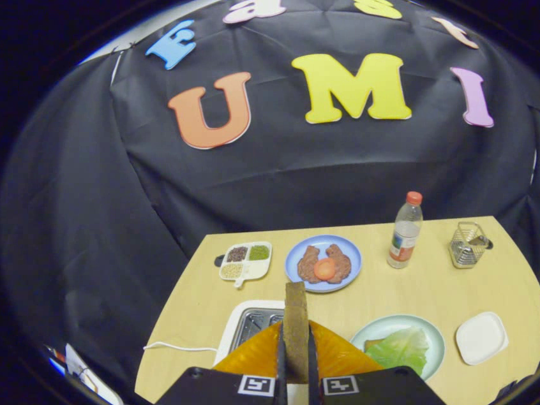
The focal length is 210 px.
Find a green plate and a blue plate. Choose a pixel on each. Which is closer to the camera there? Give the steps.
Green plate: at (385, 325), depth: about 35.9 cm
Blue plate: at (320, 240), depth: about 61.7 cm
Comparison: 35.9 < 61.7
Closer: green plate
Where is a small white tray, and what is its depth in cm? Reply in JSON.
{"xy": [255, 268], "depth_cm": 56.5}
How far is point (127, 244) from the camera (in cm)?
58.7
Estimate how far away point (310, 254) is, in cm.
57.5
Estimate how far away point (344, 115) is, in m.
0.544
